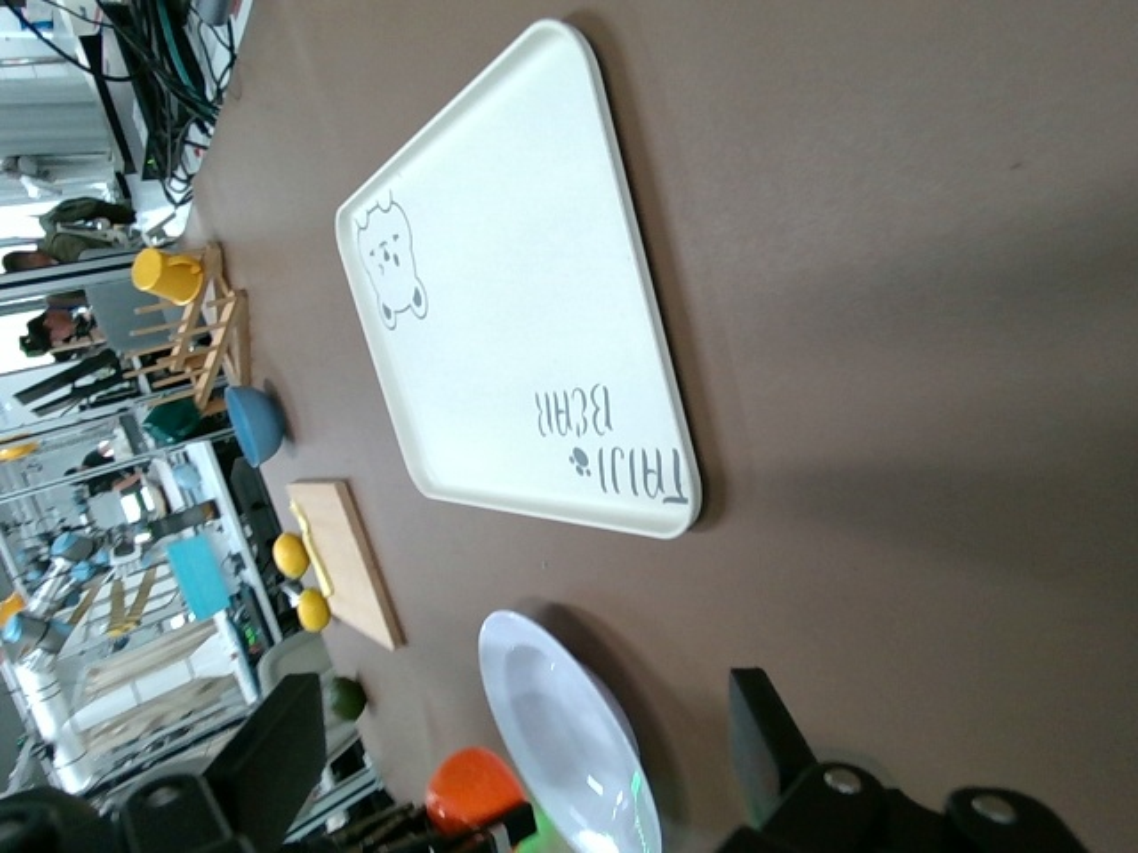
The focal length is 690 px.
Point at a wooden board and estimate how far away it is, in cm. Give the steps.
Location: (361, 603)
Opposite edges: (315, 482), (373, 638)
Span in the image = √((373 − 315)² + (638 − 482)²) = 166 px
Actual span ≈ 24.5 cm
Depth = focal length × actual span / span in the image = 690 × 24.5 / 166 = 101.8 cm
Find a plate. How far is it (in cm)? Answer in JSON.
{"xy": [562, 733], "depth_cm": 56.6}
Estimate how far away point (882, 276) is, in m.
0.24
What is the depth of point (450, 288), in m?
0.49
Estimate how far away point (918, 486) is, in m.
0.26
